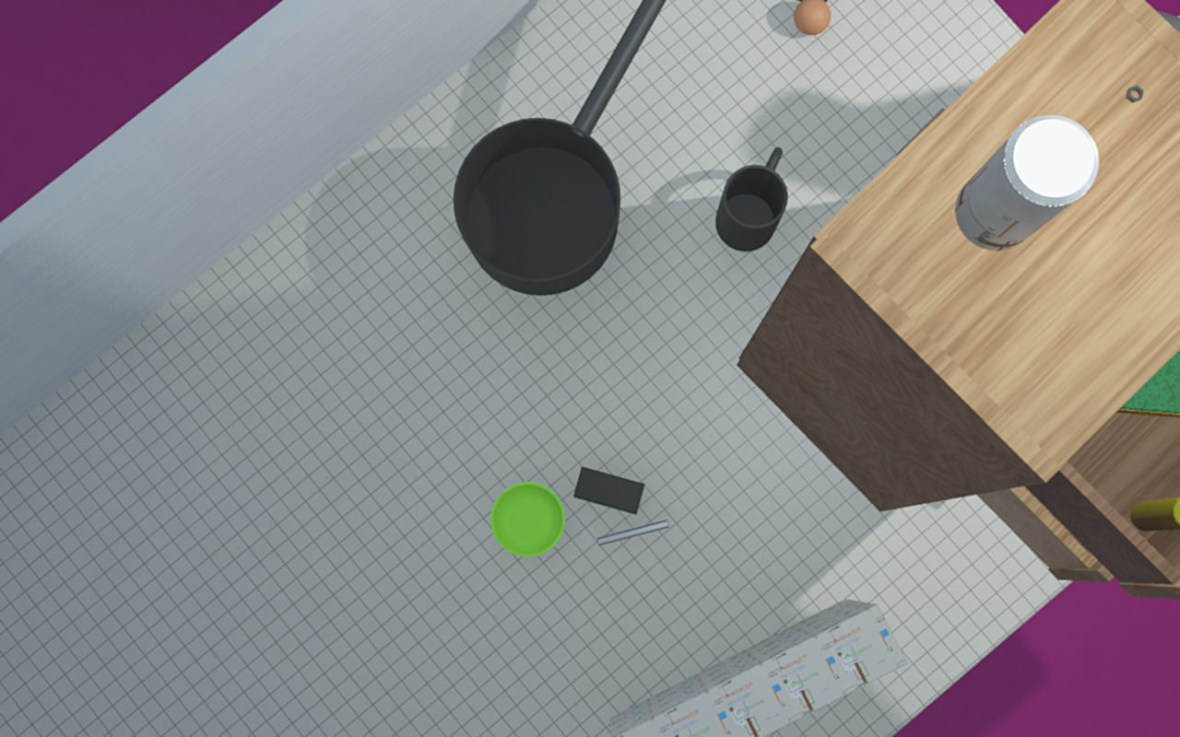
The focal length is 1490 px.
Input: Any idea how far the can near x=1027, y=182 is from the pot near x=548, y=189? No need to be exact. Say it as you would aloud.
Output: Eighty-one centimetres
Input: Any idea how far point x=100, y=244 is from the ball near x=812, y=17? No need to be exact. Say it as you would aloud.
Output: Seventy-seven centimetres
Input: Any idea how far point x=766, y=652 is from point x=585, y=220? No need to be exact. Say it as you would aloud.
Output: Fifty centimetres
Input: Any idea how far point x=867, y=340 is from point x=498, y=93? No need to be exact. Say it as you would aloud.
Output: Seventy centimetres
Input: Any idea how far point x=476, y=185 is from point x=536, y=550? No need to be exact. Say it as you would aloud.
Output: Thirty-nine centimetres
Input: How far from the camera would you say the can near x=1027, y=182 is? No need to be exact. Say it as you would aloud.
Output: Eighty-four centimetres
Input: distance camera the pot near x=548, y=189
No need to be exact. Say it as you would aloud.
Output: One hundred sixty centimetres
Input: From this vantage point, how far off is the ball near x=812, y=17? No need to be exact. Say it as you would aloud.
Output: One hundred fifty-eight centimetres
